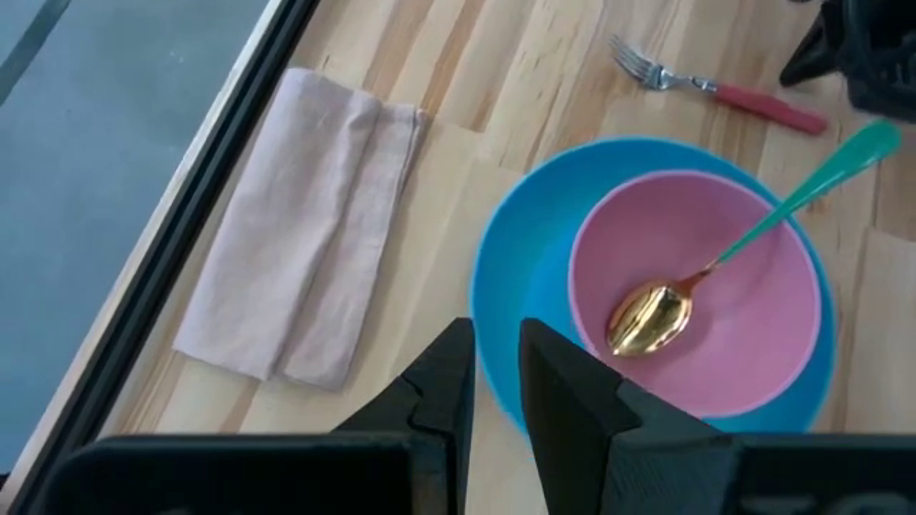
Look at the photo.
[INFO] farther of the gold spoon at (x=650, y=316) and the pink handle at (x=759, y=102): The pink handle.
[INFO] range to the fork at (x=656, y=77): 16 inches.
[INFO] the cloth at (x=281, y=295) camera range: 14 inches.
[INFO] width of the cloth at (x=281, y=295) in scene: 5 inches.
